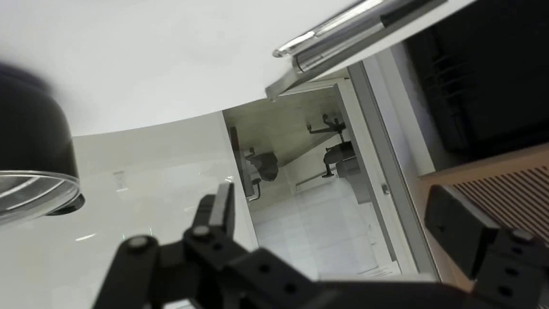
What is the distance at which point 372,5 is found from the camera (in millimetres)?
380

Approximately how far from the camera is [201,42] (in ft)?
1.211

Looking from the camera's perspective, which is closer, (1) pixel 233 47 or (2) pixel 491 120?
(1) pixel 233 47

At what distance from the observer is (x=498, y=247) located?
4.34 inches

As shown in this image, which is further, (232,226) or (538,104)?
(538,104)

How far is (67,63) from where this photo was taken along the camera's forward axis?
339 mm

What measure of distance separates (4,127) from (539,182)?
683 mm

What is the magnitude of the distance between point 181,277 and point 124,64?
1.052 feet

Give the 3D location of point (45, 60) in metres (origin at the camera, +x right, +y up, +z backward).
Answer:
(-0.216, 0.088, -0.326)

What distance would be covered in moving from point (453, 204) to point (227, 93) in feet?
1.419

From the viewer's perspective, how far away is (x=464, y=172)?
67.3 centimetres

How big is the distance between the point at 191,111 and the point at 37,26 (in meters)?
0.292

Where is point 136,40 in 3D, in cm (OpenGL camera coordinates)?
(-13.3, 10.9, -33.3)

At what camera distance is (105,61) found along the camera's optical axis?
0.354 metres

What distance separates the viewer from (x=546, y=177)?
537 millimetres

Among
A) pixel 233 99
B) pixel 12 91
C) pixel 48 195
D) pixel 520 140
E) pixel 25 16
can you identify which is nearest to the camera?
pixel 25 16

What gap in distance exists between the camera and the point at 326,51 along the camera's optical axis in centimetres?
43.5

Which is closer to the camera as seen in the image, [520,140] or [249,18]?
[249,18]

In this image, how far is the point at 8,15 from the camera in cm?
25.7

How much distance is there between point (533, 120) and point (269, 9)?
509mm

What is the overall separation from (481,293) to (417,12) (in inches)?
14.69

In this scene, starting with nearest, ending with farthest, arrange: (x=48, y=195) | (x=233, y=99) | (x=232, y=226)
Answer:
(x=232, y=226) < (x=48, y=195) < (x=233, y=99)

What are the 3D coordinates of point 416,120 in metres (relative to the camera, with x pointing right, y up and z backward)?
(0.311, 0.075, -0.780)
